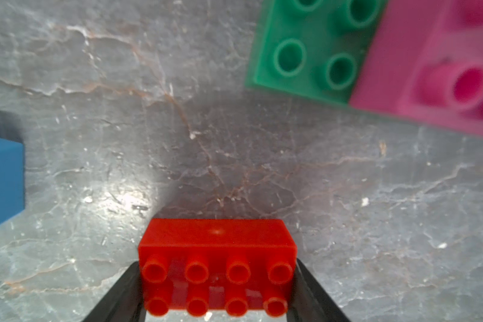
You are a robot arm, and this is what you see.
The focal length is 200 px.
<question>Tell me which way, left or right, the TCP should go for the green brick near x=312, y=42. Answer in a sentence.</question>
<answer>I'm going with right.</answer>
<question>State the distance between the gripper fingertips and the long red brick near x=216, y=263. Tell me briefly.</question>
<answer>Approximately 1.9 centimetres.</answer>
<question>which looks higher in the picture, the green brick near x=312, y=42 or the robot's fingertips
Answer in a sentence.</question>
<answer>In the picture, the green brick near x=312, y=42 appears higher than the robot's fingertips.</answer>
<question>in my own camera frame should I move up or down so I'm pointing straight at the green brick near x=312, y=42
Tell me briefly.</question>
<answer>Up from the camera's view.</answer>
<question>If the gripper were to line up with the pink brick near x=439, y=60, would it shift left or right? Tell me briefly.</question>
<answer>Should be right.</answer>
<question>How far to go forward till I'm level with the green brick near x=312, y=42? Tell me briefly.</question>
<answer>Estimated 0.9 centimetres.</answer>
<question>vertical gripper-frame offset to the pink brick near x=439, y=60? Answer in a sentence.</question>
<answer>It's 8.7 centimetres up.</answer>
